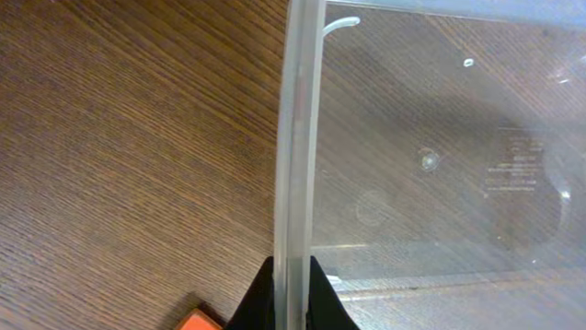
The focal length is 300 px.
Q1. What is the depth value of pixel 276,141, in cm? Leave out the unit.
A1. 16.2

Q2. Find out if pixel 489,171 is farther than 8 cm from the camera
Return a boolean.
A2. True

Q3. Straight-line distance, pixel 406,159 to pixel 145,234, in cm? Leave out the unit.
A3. 15.1

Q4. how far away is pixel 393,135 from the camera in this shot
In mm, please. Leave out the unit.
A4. 173

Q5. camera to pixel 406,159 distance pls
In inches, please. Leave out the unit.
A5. 6.9

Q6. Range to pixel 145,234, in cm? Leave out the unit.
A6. 15.6

